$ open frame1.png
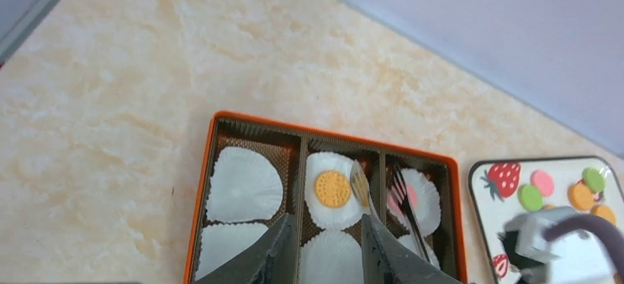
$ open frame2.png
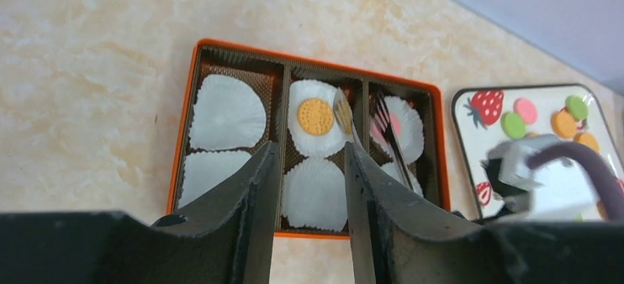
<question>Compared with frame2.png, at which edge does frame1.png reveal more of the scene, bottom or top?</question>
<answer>top</answer>
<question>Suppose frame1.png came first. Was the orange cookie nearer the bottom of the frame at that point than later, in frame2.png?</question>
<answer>yes</answer>
